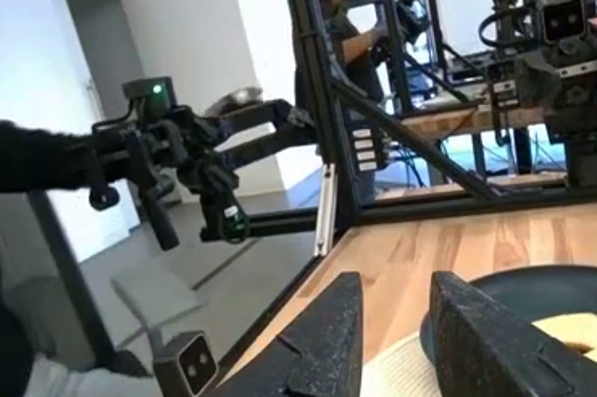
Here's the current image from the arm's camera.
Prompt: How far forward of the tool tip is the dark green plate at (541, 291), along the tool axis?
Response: 32.3 centimetres

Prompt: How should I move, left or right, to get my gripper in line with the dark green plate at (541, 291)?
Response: right

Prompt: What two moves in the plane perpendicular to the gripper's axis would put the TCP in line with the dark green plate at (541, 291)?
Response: right by 14.7 centimetres, down by 17.4 centimetres

